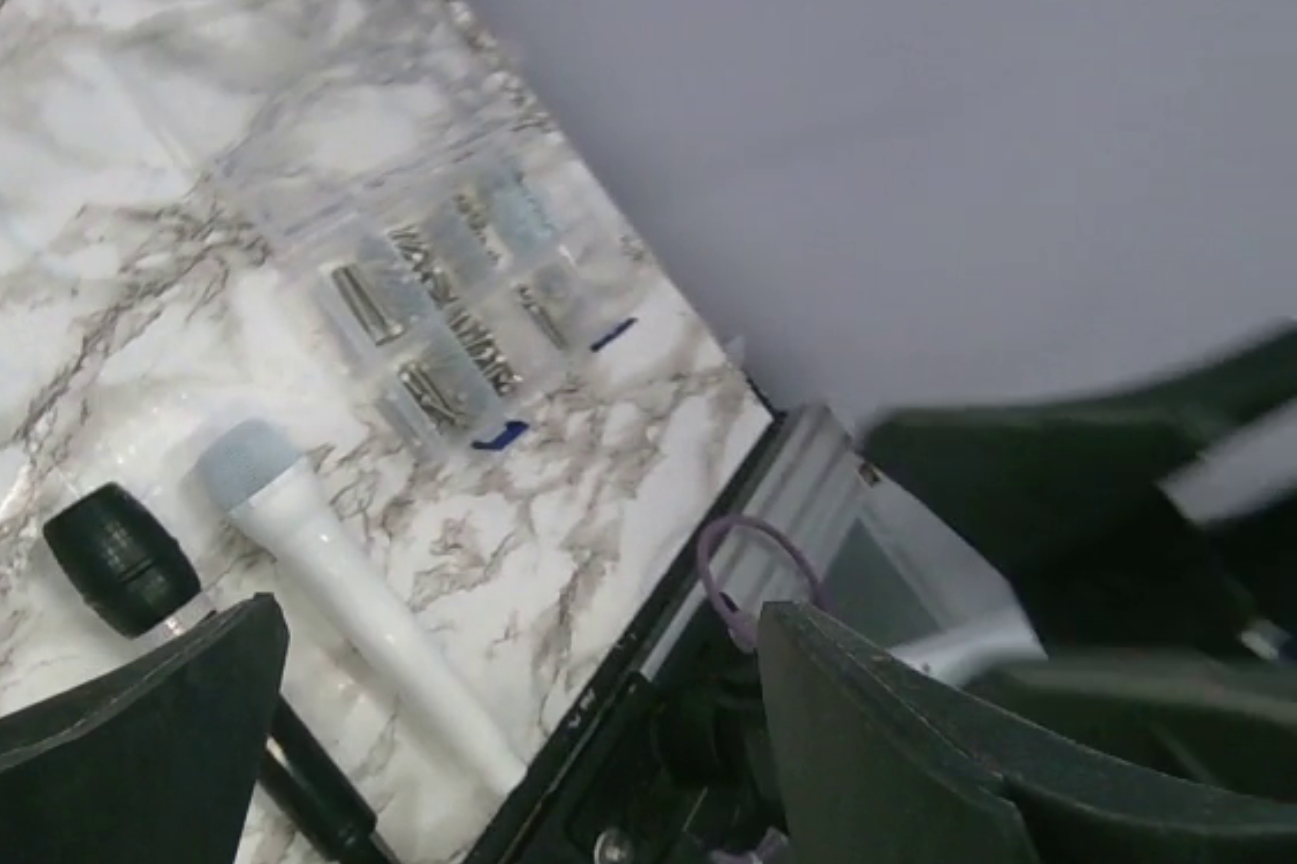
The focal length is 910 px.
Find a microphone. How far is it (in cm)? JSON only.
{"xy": [254, 475], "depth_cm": 41.4}
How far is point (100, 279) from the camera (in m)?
0.434
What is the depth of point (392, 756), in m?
0.471
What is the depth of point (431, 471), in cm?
52.0
